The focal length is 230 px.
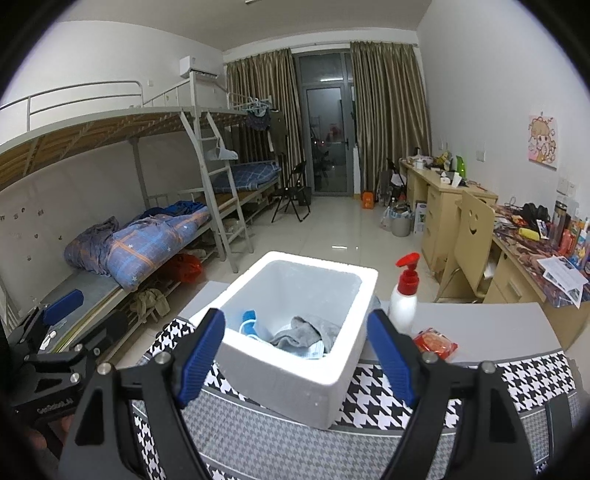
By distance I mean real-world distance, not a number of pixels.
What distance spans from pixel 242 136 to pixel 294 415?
409.9 cm

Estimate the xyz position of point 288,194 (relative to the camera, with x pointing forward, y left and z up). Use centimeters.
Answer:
(303.2, 9.0, 77.6)

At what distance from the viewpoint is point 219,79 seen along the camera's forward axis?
294.2cm

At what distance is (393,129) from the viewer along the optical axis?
2.884m

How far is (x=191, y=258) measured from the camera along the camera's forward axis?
1791 millimetres

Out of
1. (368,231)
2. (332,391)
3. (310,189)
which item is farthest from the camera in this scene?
(310,189)

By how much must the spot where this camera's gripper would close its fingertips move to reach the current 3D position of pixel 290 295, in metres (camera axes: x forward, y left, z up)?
(0.227, 0.009, -0.033)

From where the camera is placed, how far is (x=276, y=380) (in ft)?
0.637

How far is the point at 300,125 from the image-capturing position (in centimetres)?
329.5

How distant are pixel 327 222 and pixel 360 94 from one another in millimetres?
2136

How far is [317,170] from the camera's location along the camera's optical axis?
3.765m

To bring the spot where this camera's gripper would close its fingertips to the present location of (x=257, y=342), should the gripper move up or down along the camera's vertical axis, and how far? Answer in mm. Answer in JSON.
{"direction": "down", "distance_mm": 51}

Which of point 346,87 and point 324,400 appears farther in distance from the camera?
point 346,87

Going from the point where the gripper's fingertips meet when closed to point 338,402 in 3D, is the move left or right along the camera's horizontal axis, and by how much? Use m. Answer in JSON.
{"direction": "right", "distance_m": 0.049}

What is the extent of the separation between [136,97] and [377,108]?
3306mm

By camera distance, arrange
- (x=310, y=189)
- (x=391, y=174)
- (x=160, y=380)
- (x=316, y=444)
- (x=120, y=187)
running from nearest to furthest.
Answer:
(x=160, y=380) < (x=316, y=444) < (x=120, y=187) < (x=391, y=174) < (x=310, y=189)

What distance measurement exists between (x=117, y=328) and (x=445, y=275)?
1641mm

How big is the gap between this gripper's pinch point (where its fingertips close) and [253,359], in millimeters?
98

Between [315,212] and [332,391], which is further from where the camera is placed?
[315,212]

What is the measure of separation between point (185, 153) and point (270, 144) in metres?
1.260

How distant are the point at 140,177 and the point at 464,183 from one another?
3.223 meters

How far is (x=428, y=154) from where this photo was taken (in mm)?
2847

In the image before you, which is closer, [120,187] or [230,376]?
[230,376]

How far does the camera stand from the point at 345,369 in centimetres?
18.5

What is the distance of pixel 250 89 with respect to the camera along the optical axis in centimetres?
310.9

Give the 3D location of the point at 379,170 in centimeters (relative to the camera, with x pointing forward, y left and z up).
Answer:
(321.9, -132.1, 127.9)

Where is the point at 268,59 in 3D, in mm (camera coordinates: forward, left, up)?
(2747, 450, 3218)
